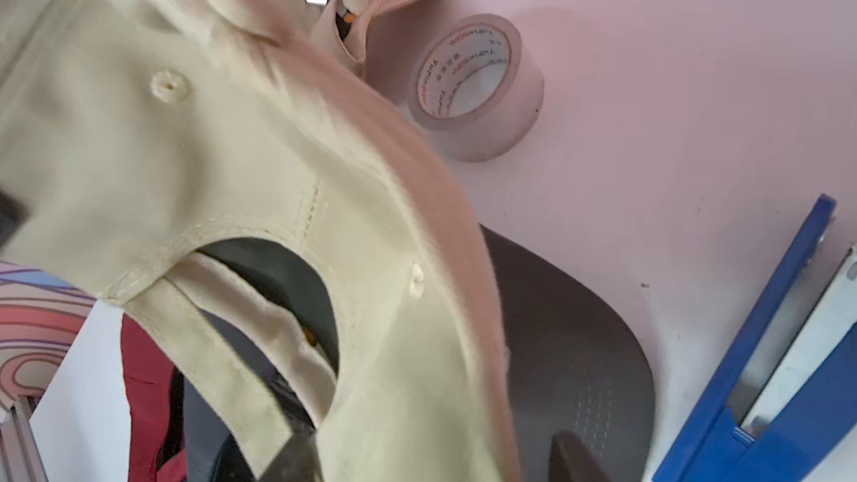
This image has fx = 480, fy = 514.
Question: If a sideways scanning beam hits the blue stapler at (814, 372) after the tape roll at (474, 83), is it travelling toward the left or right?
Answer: Right

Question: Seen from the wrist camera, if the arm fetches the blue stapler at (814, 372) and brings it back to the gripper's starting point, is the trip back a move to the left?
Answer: Yes

